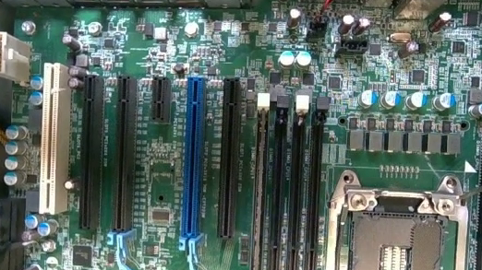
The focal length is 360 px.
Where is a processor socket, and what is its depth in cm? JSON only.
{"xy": [394, 264], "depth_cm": 20.4}
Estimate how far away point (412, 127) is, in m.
0.202
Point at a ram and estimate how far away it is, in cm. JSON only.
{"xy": [260, 218], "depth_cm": 20.9}
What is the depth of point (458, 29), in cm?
20.0
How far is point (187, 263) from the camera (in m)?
0.215
